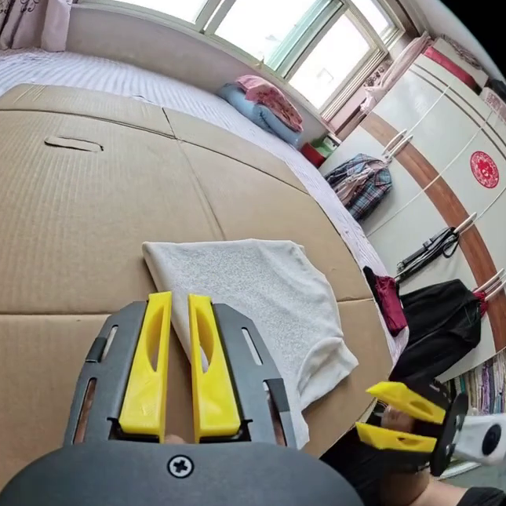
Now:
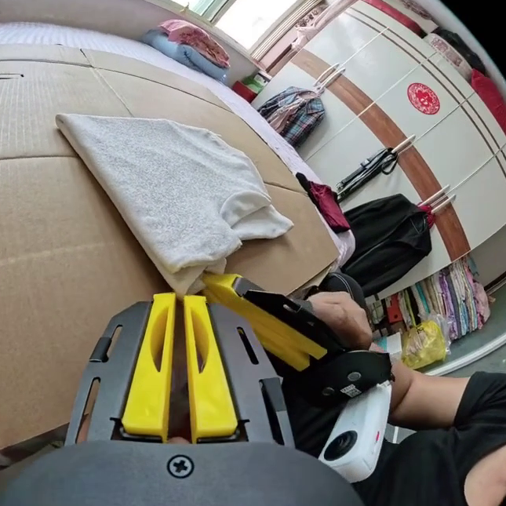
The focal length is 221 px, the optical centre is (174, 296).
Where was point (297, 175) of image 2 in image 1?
[365, 270]
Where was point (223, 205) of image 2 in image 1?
[300, 370]
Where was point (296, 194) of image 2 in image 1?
[363, 302]
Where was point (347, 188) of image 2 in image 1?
[407, 269]
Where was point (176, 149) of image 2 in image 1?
[267, 293]
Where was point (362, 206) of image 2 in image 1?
[420, 291]
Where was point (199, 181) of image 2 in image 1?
[284, 345]
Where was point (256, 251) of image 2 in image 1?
[317, 406]
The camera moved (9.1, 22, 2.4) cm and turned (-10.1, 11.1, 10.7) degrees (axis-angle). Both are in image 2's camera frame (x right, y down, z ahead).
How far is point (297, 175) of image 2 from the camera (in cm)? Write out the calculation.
Match in image 1: (365, 270)
Lens distortion: too large to triangulate
Depth ≈ 116.8 cm
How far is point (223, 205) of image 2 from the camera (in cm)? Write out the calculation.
Match in image 1: (300, 370)
Lens distortion: too large to triangulate
Depth ≈ 41.5 cm
